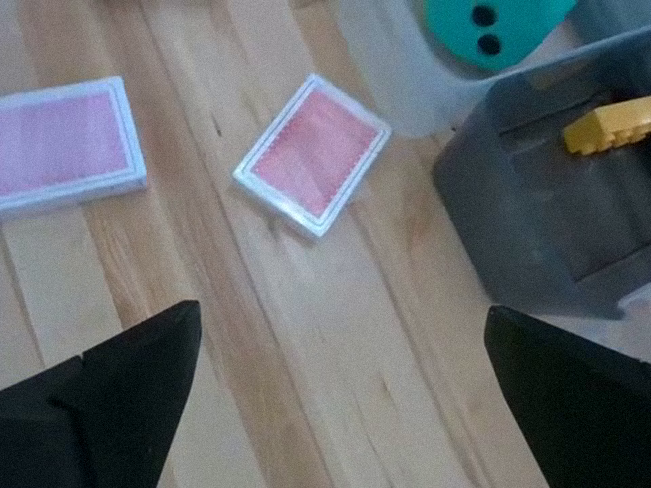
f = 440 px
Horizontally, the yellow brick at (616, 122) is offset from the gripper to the right.
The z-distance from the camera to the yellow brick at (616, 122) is 30.1 cm.
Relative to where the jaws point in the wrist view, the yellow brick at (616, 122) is 2.9 cm up.
